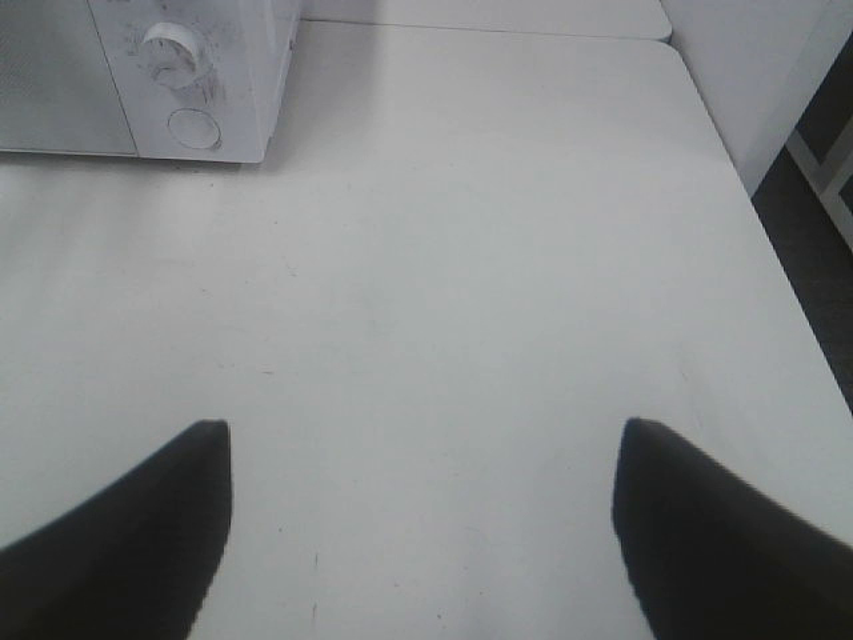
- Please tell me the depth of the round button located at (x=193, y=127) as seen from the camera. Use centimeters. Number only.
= 48.1
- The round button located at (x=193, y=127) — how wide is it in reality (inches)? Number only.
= 1.4
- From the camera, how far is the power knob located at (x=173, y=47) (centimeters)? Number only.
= 41.6
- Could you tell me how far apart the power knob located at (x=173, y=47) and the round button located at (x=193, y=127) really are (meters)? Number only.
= 0.074
